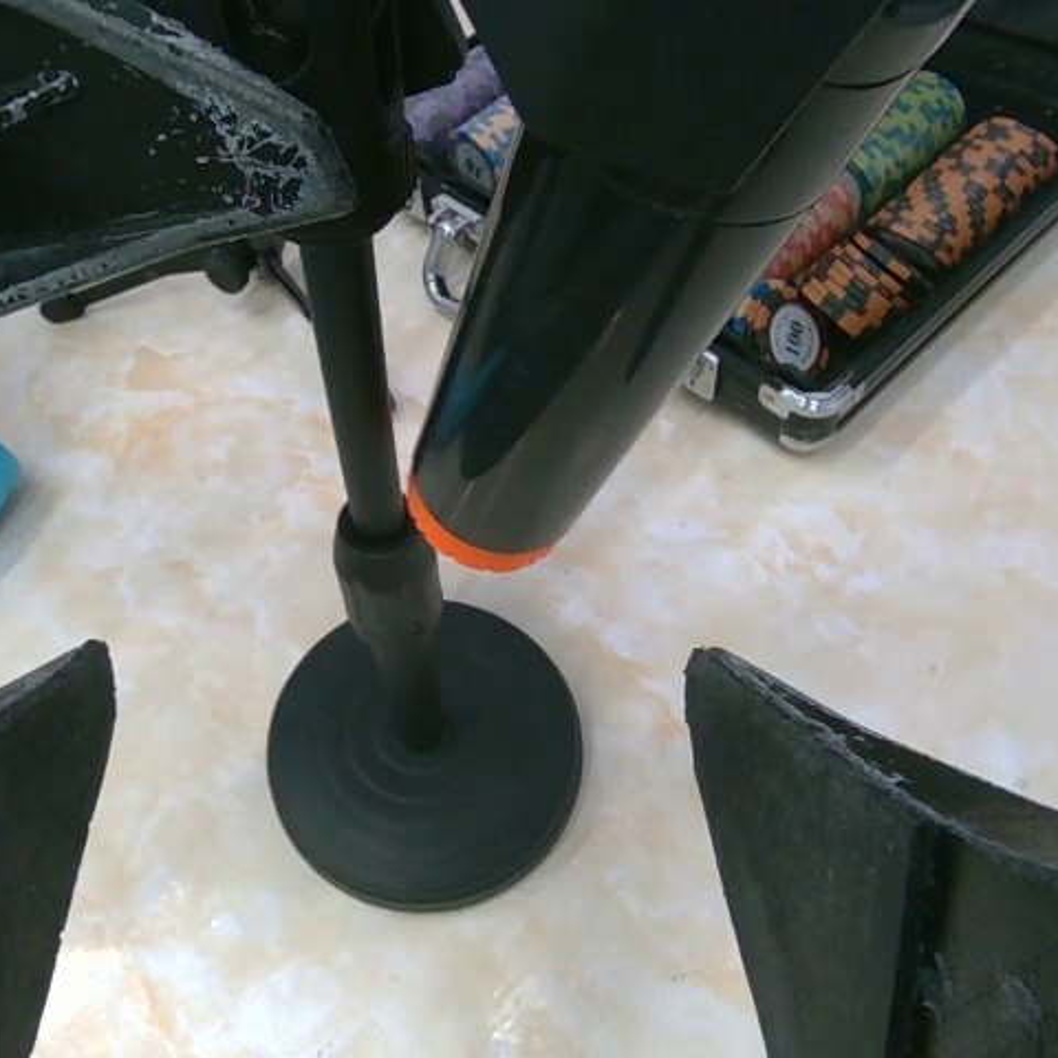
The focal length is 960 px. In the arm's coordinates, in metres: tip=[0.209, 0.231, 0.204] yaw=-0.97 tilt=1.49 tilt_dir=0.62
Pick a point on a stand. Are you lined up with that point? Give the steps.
Stand: pixel (426, 750)
Spot straight below the gripper: (518, 946)
Error right in the picture: about -0.026 m
Error up in the picture: about 0.060 m
Picture right, in the arm's axes = (cos(yaw), sin(yaw)) = (cos(-0.97), sin(-0.97)) = (0.565, -0.825)
Picture up, in the arm's axes = (-sin(yaw), cos(yaw)) = (0.825, 0.565)
Move = error right * picture right + error up * picture up = -0.026 * (0.565, -0.825) + 0.060 * (0.825, 0.565) = (0.035, 0.055) m
Goal = tip + move = (0.209, 0.231) + (0.035, 0.055) = (0.244, 0.286) m
Length of the move = sqrt(0.035^2 + 0.055^2) = 0.065 m
Lined up (within 0.02 m)? 0.065 >= 0.02, so no
